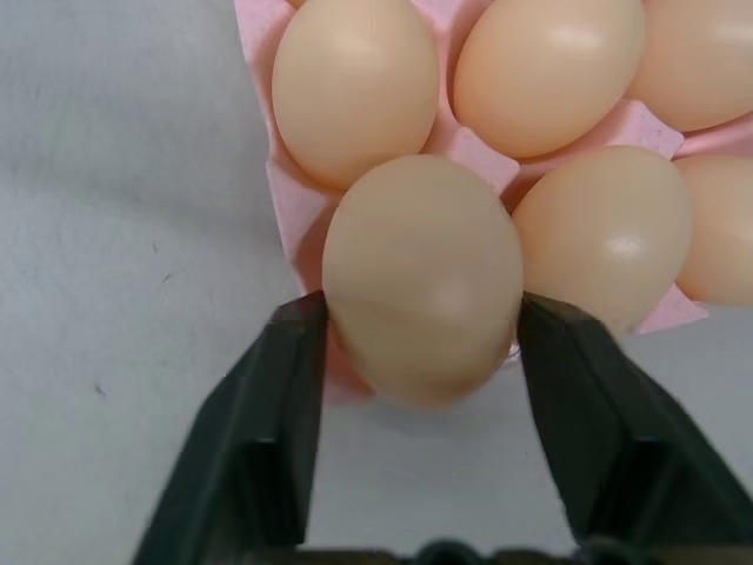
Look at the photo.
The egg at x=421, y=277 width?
40 millimeters.
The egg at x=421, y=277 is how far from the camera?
82 millimeters.
